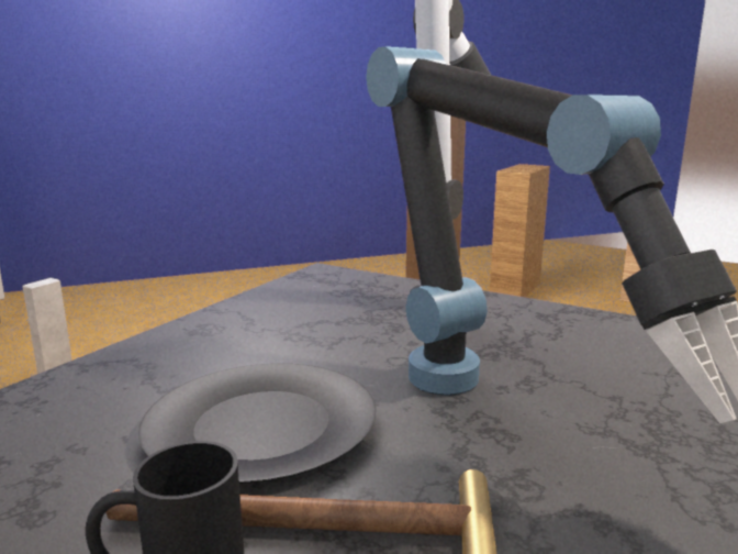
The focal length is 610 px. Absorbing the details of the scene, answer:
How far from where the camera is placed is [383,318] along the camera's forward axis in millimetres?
1032

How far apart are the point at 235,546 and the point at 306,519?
0.083 m

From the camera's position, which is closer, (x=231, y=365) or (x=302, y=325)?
(x=231, y=365)

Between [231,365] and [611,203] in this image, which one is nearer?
[611,203]

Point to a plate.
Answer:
[265,417]

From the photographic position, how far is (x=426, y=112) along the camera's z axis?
0.751 m

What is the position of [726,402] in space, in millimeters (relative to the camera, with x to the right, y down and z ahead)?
(285, 100, 468)

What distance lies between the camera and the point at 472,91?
0.654m

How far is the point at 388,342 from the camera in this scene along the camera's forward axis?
3.059ft

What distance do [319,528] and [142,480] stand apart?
157mm

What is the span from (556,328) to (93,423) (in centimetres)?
68.2

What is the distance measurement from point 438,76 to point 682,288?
0.369m

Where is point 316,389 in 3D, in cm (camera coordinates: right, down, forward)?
(-6.5, 14.1, 76.8)

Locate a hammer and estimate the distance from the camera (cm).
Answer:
(372,514), 52.0 cm

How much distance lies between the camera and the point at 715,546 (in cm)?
50.2

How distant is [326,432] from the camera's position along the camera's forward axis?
67.7 centimetres

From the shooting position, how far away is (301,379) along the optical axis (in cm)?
78.9

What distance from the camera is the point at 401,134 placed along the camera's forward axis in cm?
75.7
